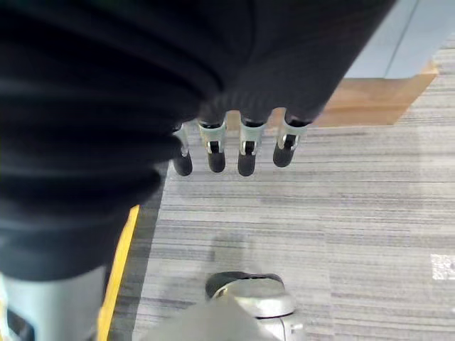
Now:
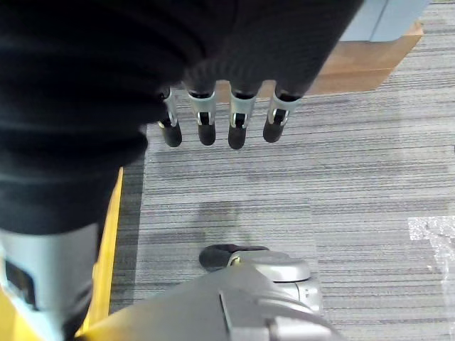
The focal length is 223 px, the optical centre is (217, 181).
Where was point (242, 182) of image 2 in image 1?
[256, 204]
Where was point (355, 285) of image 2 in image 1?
[372, 325]
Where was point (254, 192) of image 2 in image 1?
[267, 215]
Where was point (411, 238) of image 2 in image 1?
[435, 277]
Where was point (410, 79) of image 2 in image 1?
[429, 116]
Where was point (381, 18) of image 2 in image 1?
[394, 56]
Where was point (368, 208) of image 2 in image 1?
[387, 241]
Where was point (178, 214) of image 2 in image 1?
[190, 231]
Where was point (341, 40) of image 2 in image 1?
[356, 76]
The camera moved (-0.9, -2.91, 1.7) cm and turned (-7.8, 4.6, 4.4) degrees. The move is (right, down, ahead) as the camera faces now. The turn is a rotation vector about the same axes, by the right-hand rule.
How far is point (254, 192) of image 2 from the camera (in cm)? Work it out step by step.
Same point in image 1: (267, 215)
Lens distortion: small
Without the rotation = (267, 215) rotated by (7.8, -4.6, -4.4) degrees = (249, 181)
Parallax in y = 181 − 192 = -11 px
Pixels from centre = 181 − 181 = 0 px
Depth = (focal length × move down − pixels from centre × move ahead) / parallax = (223 × (-2.91) − 0 × 1.7) / (-11) = (-648.93 − 0) / (-11) = -648.93 / (-11) = 59.0 cm
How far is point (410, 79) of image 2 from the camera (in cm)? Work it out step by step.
Same point in image 1: (429, 116)
Lens distortion: small
Without the rotation = (429, 116) rotated by (7.8, -4.6, -4.4) degrees = (401, 72)
Parallax in x = 401 − 410 = -9 px, too small to triangulate
Estimated depth ≈ 59.8 cm
